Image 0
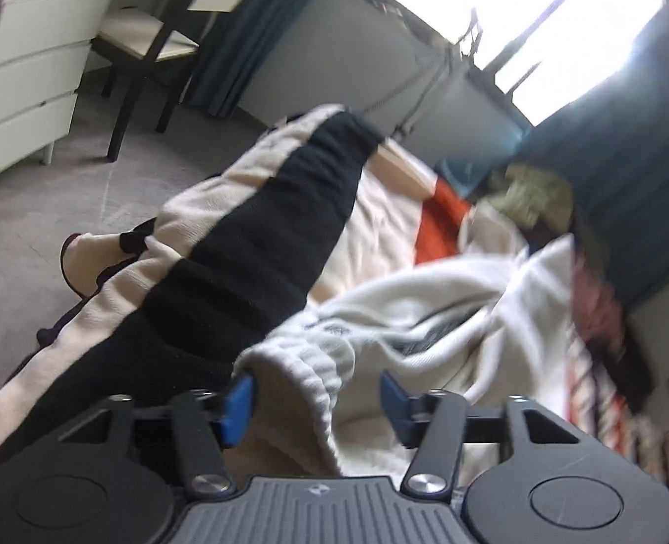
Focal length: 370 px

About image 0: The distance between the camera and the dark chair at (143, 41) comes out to 945 mm.
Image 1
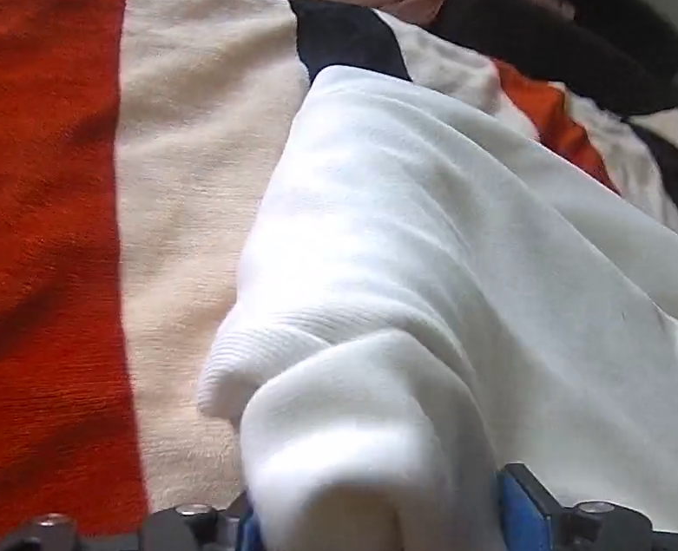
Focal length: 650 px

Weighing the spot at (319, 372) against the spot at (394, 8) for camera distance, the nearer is the spot at (319, 372).
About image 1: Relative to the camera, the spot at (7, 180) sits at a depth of 220 mm.
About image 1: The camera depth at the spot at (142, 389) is 189 mm.
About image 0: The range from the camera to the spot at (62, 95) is 765 mm.
